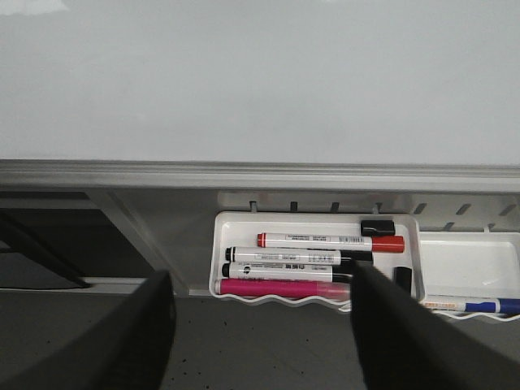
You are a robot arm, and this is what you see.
Q1. Give the horizontal offset in the image from the fingertips to the marker at [392, 244]. Give it in cm. No need to be exact. Spell it out.
A1. Right: thirteen centimetres.

Q2. How much more forward travel do the fingers need to be level with the marker at [392, 244]? Give it in cm. No need to be exact. Spell it out.
A2. Twenty-four centimetres.

